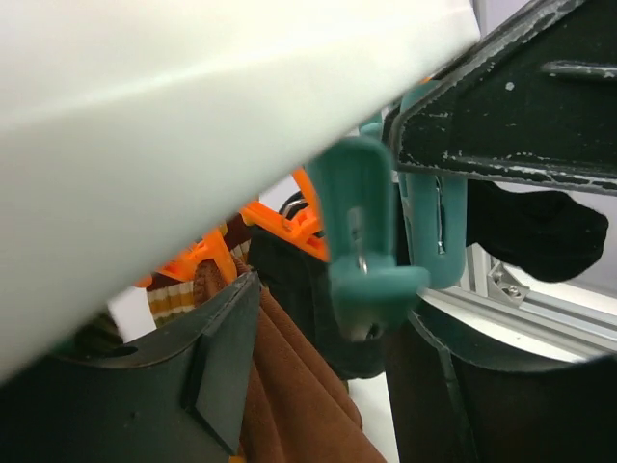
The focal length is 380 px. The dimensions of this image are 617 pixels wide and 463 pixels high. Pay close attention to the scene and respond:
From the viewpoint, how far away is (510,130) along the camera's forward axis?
0.08 m

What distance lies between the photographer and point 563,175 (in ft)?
0.27

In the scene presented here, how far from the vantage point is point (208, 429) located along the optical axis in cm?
8.4

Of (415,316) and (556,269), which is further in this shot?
(556,269)

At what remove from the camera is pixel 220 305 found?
0.11 m

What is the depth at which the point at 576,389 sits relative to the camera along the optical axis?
3.8 centimetres

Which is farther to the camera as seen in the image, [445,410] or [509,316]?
[509,316]

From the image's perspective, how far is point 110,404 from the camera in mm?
51

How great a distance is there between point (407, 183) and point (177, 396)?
2.59 inches

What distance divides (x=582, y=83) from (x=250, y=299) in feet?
0.36

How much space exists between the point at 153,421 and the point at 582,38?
107 millimetres

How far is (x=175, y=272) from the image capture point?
0.674 ft

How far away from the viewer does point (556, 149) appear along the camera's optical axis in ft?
0.27

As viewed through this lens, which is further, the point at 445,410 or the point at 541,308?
the point at 541,308

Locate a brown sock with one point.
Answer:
(299, 385)

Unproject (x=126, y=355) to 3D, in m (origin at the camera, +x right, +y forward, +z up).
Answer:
(-0.035, 0.070, -0.023)

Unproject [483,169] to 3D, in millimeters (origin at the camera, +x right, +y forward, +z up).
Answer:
(37, 83, 14)

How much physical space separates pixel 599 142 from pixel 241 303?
101 mm

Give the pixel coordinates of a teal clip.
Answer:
(368,241)
